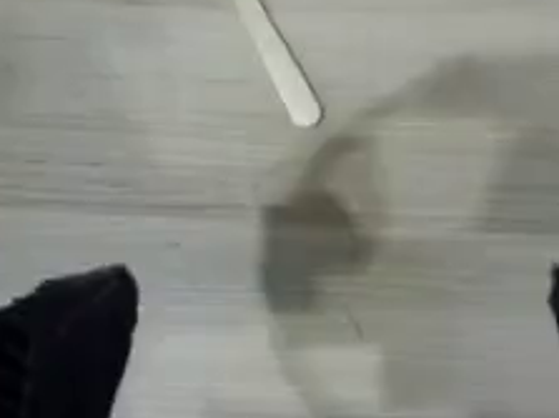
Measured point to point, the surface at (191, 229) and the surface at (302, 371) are 7.9 centimetres apart.
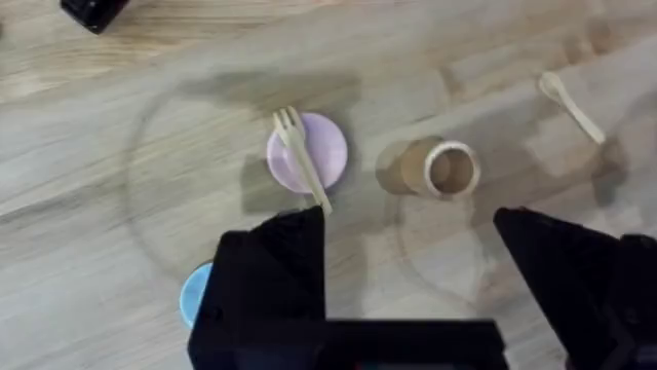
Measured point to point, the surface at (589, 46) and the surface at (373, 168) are 28.3 centimetres apart.
